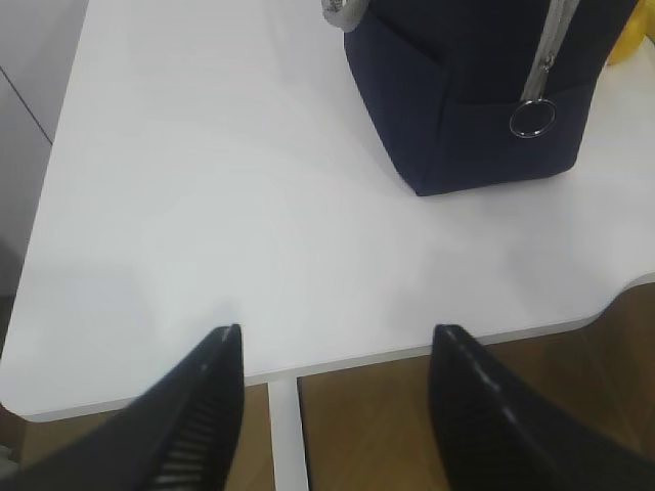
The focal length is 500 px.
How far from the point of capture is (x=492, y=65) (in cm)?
35.6

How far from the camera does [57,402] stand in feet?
1.20

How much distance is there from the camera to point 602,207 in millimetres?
461

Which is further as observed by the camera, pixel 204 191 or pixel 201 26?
pixel 201 26

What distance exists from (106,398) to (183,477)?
0.33m

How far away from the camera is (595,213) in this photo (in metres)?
0.46

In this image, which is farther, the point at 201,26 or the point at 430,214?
the point at 201,26

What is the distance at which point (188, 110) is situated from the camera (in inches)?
21.60

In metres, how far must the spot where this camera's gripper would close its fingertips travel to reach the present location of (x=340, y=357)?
0.27

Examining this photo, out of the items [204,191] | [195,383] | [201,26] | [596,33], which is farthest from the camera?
[201,26]

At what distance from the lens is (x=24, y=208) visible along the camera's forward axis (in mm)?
1041

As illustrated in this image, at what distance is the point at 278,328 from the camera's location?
39.6 cm

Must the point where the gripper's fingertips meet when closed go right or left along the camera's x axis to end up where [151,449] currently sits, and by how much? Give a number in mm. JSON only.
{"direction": "left", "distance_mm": 26}

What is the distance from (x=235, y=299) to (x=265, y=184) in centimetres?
12.5

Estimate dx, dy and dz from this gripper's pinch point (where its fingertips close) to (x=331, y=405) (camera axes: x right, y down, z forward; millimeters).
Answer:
(2, 183, 492)

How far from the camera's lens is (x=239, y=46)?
2.021ft

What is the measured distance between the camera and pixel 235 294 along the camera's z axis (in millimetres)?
415

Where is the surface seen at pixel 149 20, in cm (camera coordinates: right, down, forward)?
(-22.8, -26.7, 65.2)

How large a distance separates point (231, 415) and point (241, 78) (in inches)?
20.64

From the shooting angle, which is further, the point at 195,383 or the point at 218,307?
the point at 218,307

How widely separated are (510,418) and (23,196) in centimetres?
113.8

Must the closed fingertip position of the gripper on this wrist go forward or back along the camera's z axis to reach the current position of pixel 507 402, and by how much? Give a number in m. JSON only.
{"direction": "back", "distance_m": 0.038}

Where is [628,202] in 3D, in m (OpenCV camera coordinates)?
(0.275, -0.025, 0.464)

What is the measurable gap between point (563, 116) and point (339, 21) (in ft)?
0.66

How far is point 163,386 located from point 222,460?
2.4 centimetres

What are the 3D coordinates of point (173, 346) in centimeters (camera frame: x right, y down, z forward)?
(-11.9, 9.0, 38.9)

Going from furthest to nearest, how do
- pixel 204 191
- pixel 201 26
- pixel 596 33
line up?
pixel 201 26 > pixel 204 191 > pixel 596 33
